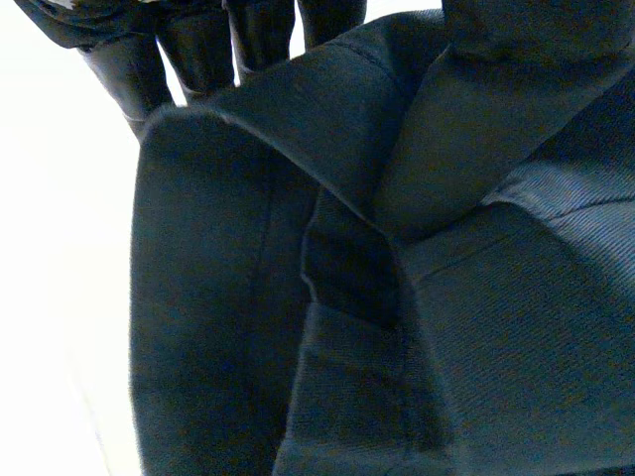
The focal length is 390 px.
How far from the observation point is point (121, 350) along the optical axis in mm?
653

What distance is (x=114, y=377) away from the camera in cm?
65.1

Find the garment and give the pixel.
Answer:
(299, 298)

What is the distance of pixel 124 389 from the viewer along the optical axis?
25.65 inches
